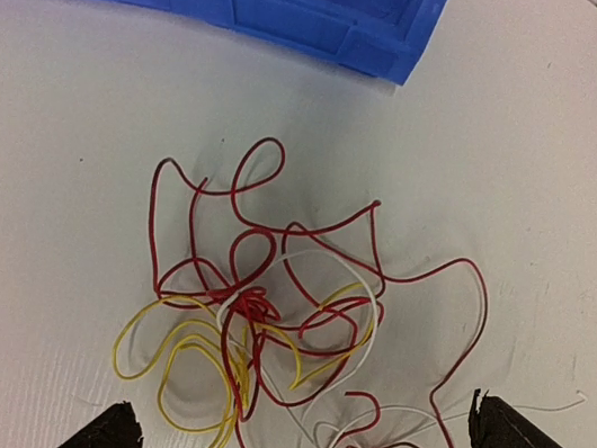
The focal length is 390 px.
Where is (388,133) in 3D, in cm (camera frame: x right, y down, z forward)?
(5.6, -5.7, 23.4)

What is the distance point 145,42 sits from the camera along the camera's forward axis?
9.07 inches

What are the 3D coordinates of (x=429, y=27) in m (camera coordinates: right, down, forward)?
(0.068, -0.103, 0.177)

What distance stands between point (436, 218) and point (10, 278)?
0.25 metres

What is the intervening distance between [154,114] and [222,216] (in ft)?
0.26

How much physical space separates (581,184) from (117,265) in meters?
0.33

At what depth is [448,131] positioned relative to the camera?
242 millimetres

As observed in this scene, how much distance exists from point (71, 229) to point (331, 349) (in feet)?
0.52

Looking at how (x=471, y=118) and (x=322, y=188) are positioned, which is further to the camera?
(x=471, y=118)

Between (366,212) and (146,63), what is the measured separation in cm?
16.9

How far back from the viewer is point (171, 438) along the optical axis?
0.17 meters

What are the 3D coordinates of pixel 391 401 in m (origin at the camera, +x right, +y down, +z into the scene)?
(0.050, 0.096, 0.190)

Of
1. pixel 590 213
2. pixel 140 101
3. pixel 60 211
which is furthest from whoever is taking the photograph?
pixel 590 213

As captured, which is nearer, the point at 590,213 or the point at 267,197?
the point at 267,197

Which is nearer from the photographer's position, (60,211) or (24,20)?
(60,211)

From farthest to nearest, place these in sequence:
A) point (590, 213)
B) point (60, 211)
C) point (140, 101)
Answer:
point (590, 213) → point (140, 101) → point (60, 211)

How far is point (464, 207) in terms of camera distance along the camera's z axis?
22.8cm

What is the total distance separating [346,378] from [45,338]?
0.16 metres

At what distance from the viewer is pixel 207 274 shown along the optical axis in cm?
19.6

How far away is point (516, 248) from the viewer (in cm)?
22.6

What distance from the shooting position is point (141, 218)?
0.651 ft

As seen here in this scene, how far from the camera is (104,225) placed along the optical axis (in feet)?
0.64

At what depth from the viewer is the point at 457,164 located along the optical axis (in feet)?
0.77
